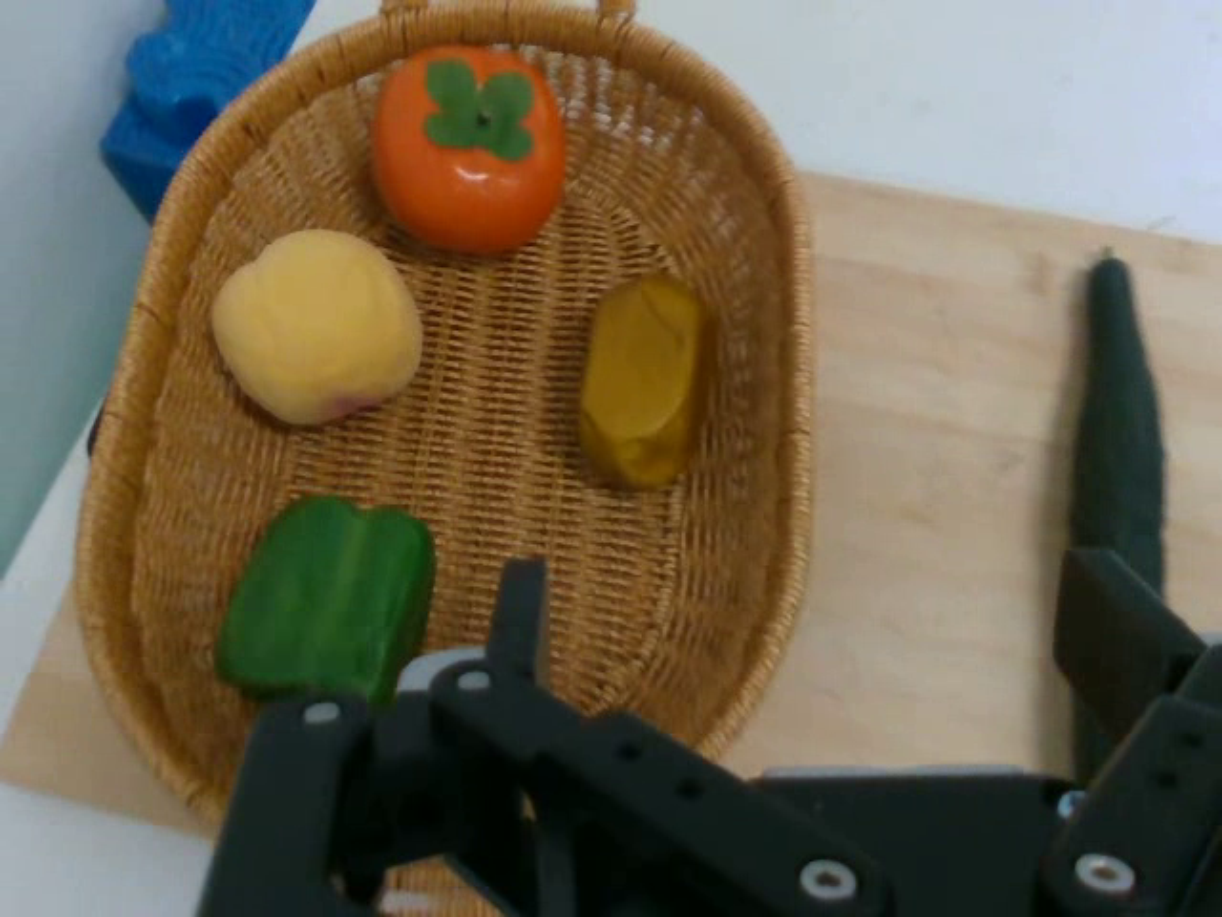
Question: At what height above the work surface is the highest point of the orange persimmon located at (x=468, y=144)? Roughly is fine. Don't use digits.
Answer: Ninety-one millimetres

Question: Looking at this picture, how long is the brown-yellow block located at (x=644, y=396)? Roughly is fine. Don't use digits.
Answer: Eighty-eight millimetres

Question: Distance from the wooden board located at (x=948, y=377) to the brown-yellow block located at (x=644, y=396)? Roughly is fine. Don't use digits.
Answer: One hundred fifty-two millimetres

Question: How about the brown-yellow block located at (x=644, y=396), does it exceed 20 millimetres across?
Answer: Yes

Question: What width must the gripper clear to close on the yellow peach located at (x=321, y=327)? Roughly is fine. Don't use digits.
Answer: Seventy-six millimetres

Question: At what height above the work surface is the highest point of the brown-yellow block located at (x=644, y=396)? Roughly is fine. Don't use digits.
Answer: Seventy-five millimetres

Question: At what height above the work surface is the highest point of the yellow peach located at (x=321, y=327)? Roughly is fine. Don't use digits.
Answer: Ninety-one millimetres

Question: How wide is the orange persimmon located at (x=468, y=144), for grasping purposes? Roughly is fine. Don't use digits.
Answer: Eighty-one millimetres

